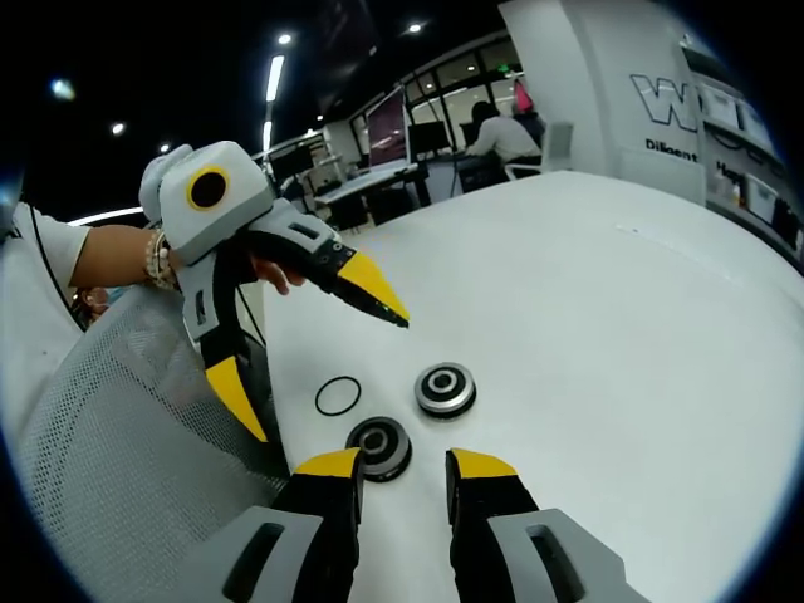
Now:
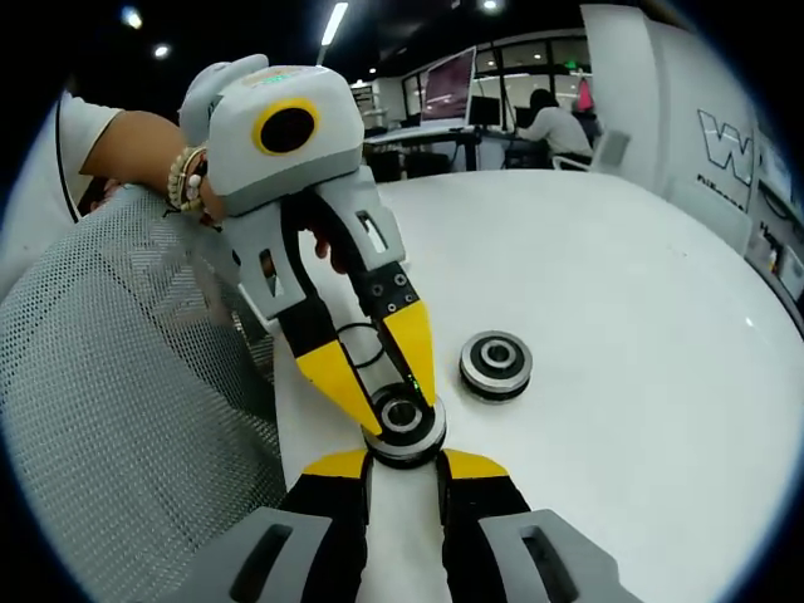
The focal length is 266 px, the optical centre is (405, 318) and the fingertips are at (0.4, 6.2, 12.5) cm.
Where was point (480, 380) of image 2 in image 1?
[432, 405]
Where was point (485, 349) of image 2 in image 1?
[431, 381]
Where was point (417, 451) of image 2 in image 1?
[388, 467]
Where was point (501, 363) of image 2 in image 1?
[447, 388]
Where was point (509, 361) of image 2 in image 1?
[452, 385]
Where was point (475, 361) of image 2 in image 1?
[425, 391]
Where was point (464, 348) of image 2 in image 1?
[416, 382]
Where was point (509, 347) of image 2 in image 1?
[451, 374]
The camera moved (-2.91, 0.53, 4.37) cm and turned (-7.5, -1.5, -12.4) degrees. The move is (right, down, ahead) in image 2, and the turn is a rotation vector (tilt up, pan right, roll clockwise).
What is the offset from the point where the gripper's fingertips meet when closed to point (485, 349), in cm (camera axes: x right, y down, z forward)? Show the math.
Same point in image 1: (431, 381)
Lens distortion: small
Corrected for the turn = (431, 381) rotated by (7.5, 1.5, 12.4) degrees = (427, 350)
Parallax in x = 427 - 485 = -58 px
Pixels from centre = 427 - 405 = 22 px
Depth = (focal length * move right - pixels from centre * move ahead) / parallax = (266 * (-2.91) - 22 * 4.37) / (-58) = (-774.06 - 96.14) / (-58) = -870.2 / (-58) = 15.0 cm
Right of the camera ~ 4.7 cm
Down from the camera ~ 1.8 cm
From the fingertips = (right, down, depth) - fingertips = (4.7, 1.8, 15.0) - (0.4, 6.2, 12.5) = (4.3, -4.4, 2.5) cm
Between the fingers? no
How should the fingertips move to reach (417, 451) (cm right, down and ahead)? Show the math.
Same point in image 1: (388, 467)
Lens distortion: too large to triangulate
Estimated depth ~ 11.0 cm
Right of the camera ~ 0.6 cm
Down from the camera ~ 6.0 cm
From the fingertips = (right, down, depth) - fingertips = (0.6, 6.0, 11.0) - (0.4, 6.2, 12.5) = (0.2, -0.2, -1.5) cm
Between the fingers? yes
